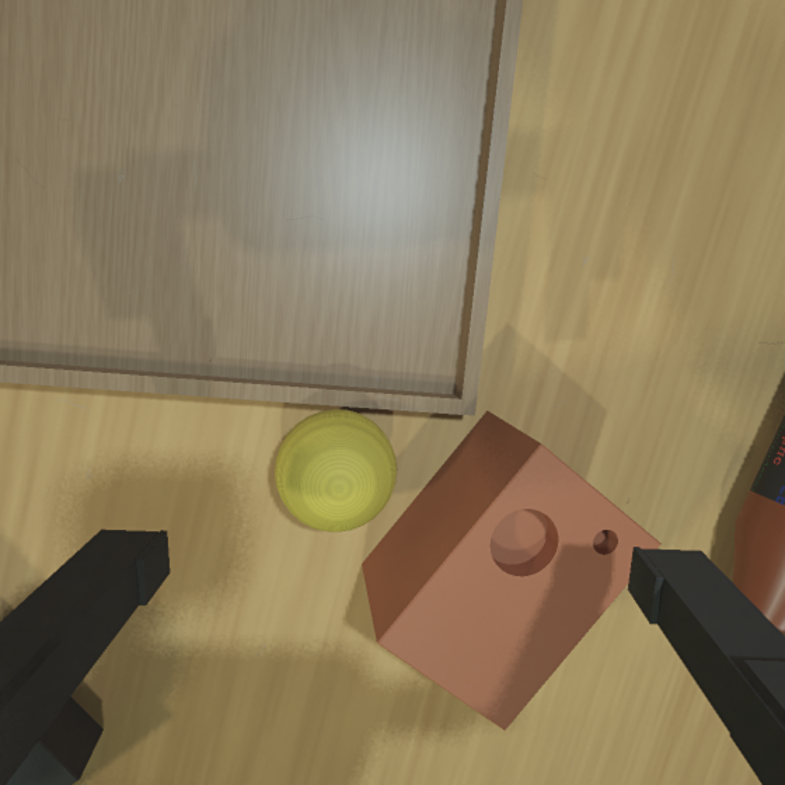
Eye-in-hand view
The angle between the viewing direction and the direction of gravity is 12 deg.
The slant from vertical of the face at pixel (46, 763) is 89 deg.
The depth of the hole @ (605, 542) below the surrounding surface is 7 mm.
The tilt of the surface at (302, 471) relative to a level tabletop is 37 deg.
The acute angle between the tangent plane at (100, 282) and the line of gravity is 90 deg.
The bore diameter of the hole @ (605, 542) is 8 mm.
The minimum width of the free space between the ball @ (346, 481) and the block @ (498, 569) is 15 mm.
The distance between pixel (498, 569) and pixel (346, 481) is 51 mm.
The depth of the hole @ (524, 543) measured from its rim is 8 mm.
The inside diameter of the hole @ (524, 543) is 21 mm.
